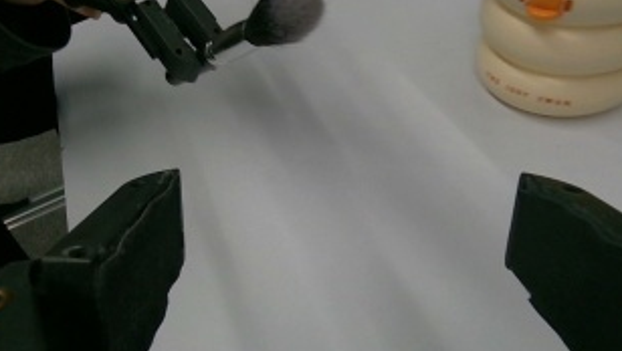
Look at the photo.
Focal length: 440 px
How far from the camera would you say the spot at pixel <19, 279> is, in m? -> 0.065m
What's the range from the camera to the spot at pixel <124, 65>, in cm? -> 41.7cm
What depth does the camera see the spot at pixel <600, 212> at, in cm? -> 7.8cm
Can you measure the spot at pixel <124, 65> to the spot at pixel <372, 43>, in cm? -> 23.8cm
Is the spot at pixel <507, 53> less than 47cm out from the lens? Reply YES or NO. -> YES
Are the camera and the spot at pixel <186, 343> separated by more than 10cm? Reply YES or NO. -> YES
